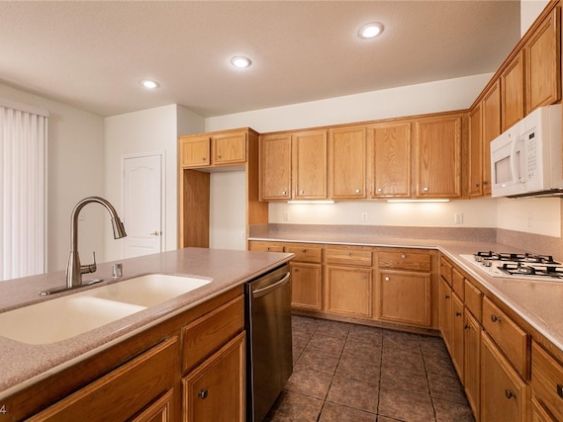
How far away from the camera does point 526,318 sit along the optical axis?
101 centimetres

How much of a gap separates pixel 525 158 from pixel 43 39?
366 centimetres

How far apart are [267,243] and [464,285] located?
2.04 meters

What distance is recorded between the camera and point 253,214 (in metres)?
3.64

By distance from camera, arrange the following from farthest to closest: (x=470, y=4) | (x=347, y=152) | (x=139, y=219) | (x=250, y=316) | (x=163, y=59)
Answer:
(x=139, y=219) > (x=347, y=152) > (x=163, y=59) > (x=470, y=4) > (x=250, y=316)

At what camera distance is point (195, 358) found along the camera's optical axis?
108 centimetres

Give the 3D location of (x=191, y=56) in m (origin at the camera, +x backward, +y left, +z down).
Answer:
(-2.61, 0.87, -1.49)

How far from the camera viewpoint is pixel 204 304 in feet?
3.75

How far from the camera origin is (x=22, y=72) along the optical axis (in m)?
2.78

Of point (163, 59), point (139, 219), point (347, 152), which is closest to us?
point (163, 59)

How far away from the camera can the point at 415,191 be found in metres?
3.11

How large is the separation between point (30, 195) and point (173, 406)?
12.0ft

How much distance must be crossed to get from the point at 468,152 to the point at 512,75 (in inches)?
42.0

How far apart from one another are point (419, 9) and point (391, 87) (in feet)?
4.46

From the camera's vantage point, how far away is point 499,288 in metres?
1.30

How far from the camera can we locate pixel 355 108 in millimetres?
3591

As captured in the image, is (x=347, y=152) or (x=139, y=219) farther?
(x=139, y=219)

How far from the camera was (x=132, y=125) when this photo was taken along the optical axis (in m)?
4.08

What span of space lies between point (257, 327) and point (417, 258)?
1988mm

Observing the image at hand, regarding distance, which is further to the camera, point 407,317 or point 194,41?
point 407,317

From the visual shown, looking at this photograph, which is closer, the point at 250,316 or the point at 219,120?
the point at 250,316

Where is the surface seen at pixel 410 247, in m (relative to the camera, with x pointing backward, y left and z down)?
(-2.83, -1.28, 0.37)

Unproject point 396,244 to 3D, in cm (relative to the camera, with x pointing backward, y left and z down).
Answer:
(-289, -117, 35)
